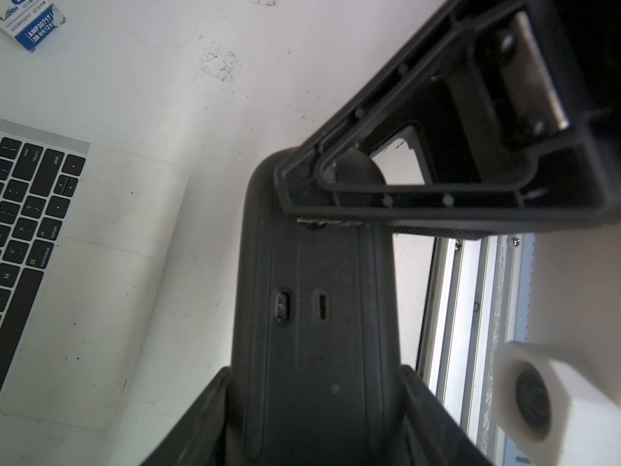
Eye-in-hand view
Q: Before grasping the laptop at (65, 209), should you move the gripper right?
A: nope
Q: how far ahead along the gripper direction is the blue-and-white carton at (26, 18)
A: approximately 24.0cm
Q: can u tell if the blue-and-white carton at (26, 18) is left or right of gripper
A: left
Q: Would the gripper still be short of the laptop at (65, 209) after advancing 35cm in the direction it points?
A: nope
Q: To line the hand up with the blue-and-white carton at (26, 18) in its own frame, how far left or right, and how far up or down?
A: left 27.4cm, then up 14.3cm
